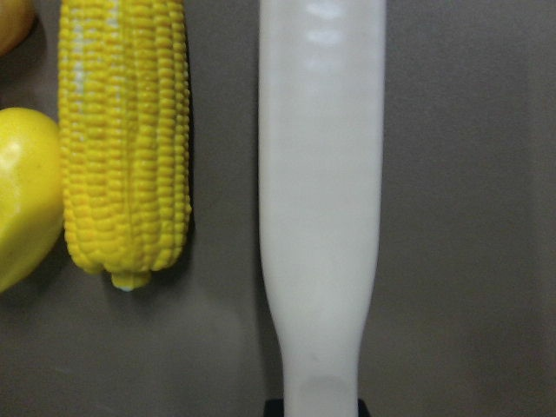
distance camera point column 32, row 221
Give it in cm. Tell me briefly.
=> Looks like 16.7 centimetres.
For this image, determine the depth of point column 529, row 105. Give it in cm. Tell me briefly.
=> Its depth is about 17.6 centimetres.
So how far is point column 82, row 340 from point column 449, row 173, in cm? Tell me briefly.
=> The distance is about 21.1 centimetres.
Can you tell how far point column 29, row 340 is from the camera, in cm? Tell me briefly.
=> Approximately 22.7 centimetres.
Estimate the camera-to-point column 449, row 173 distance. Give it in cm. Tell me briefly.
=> Close to 18.5 centimetres.
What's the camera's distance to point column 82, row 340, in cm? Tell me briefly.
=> Point column 82, row 340 sits about 22.3 centimetres away.
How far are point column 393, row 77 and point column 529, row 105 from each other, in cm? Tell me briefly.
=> About 6.0 centimetres apart.
